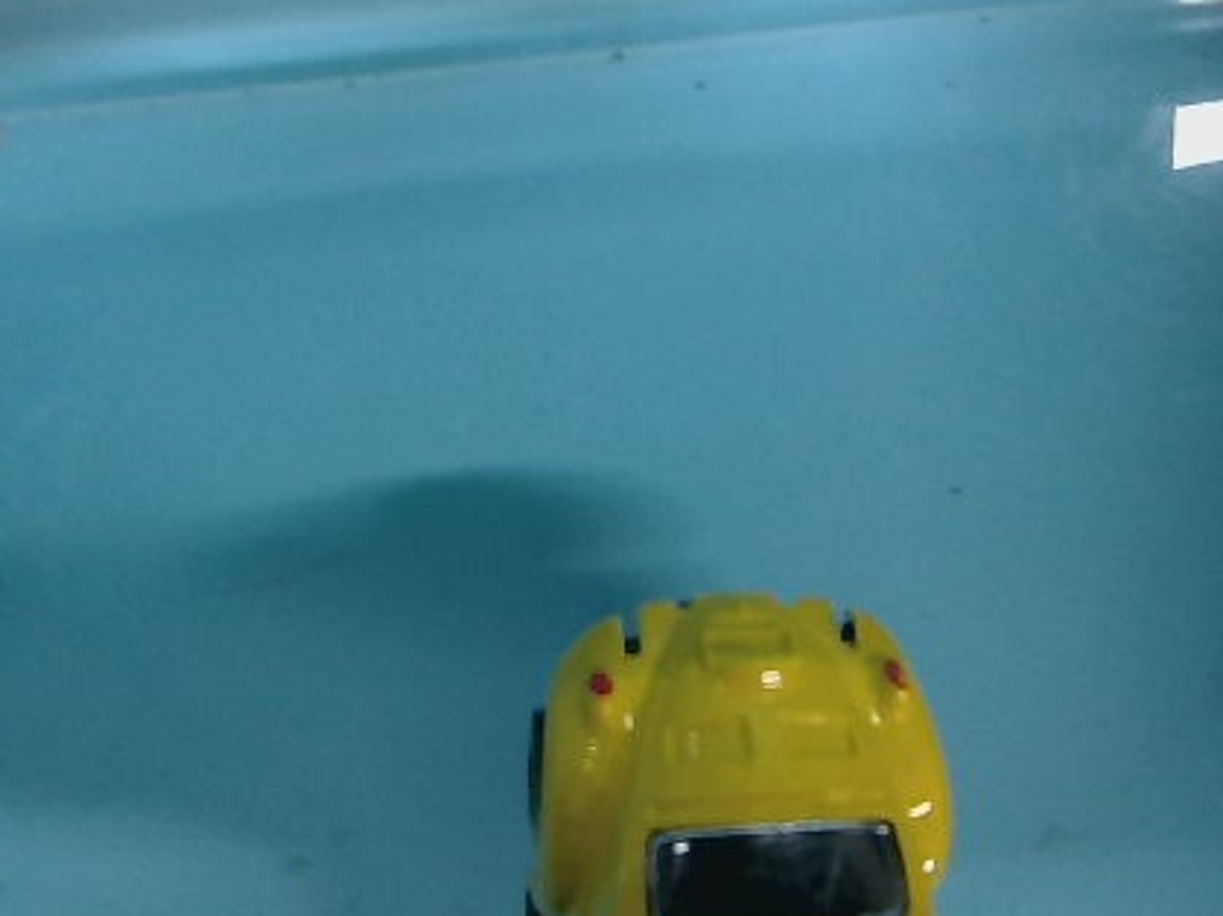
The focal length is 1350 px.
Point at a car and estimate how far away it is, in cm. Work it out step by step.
Position in the image: (739, 780)
Edges: (532, 819), (953, 819)
Apparent span = 953 - 532 = 421 px
True span ≈ 4.2 cm
Distance from the camera = focal length · true span / apparent span = 1350 · 4.2 / 421 = 13.5 cm
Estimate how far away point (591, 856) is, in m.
0.134
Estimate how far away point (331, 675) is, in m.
0.198
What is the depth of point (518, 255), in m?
0.184
